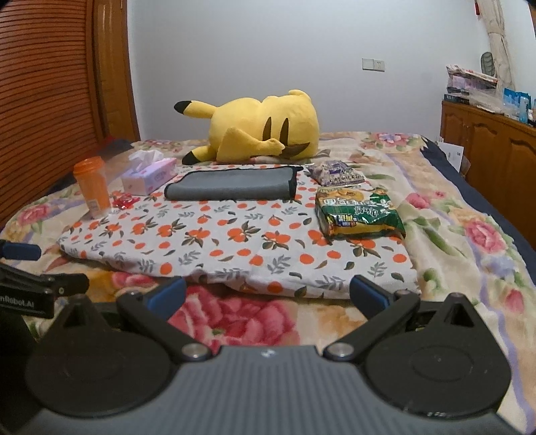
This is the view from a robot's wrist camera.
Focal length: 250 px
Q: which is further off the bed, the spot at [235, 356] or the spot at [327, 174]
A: the spot at [235, 356]
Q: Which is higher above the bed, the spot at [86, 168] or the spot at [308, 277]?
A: the spot at [86, 168]
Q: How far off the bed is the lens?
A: 22.9cm
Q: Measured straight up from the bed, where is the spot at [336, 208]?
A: 4.2cm
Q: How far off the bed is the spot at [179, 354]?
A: 17.3cm
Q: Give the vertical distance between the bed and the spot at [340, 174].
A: 2.7cm
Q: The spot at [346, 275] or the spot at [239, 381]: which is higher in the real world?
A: the spot at [239, 381]
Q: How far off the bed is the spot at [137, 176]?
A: 5.2cm
